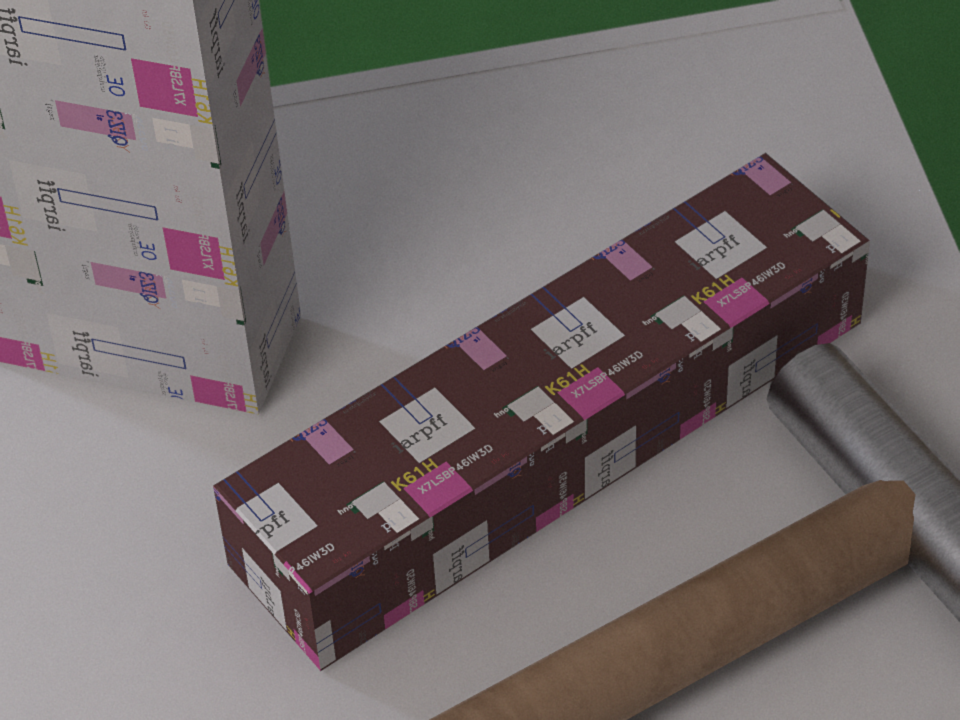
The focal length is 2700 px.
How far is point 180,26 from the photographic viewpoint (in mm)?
682

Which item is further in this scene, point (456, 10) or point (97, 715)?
point (456, 10)

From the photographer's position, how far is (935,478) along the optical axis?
2.443ft

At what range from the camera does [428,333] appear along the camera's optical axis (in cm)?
82.0

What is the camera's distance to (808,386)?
2.525ft

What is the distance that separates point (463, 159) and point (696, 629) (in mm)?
210

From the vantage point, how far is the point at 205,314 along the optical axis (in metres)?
0.77

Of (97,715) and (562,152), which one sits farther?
(562,152)

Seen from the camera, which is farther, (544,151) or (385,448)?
(544,151)

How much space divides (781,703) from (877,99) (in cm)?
23.5

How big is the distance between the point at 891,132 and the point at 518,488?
7.95 inches

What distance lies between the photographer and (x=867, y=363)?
0.81 m

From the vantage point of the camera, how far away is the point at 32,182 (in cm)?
74.7

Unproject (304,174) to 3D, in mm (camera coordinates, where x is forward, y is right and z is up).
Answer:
(864, -56, 59)

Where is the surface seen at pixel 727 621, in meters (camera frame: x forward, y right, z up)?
(0.721, 0.066, -0.070)

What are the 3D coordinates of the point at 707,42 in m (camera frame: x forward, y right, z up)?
(0.897, 0.076, 0.106)

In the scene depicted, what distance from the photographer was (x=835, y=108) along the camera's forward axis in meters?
0.88

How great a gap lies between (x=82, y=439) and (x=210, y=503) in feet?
0.15

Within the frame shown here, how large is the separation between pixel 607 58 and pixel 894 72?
560mm

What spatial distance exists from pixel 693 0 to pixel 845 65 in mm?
584

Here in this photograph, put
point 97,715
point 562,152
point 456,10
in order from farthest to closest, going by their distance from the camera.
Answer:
point 456,10
point 562,152
point 97,715

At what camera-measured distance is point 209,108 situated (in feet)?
2.31

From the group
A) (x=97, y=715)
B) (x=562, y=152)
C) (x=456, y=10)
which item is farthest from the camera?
(x=456, y=10)
